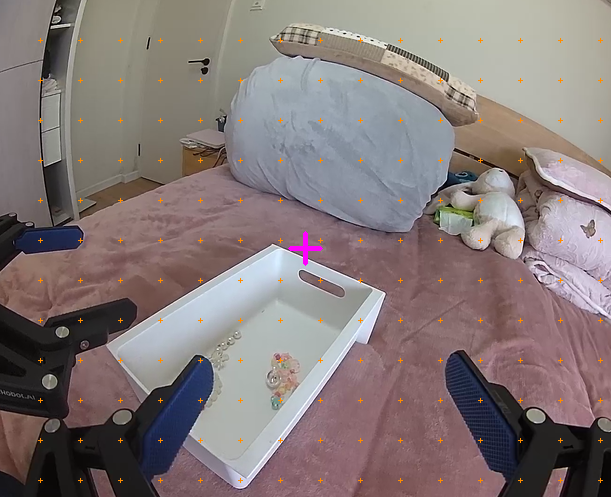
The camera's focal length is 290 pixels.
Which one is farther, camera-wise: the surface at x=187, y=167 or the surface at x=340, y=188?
the surface at x=187, y=167
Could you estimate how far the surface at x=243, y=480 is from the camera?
about 186 millimetres
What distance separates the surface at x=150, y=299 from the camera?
about 394 millimetres
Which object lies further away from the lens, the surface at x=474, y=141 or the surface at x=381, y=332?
the surface at x=474, y=141
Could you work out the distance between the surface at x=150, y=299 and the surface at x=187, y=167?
about 1217 millimetres
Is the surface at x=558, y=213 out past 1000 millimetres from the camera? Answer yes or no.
no
